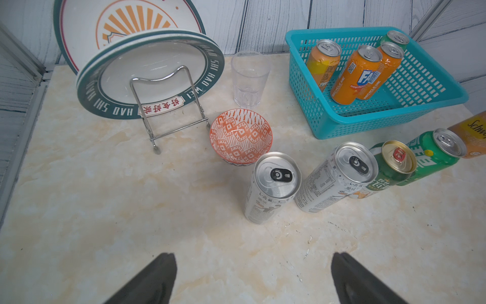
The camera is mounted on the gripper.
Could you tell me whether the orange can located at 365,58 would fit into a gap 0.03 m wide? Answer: No
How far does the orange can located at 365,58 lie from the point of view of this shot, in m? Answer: 0.348 m
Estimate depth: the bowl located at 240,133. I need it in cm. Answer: 35.8 cm
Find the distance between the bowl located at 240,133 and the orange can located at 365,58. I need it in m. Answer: 0.293 m
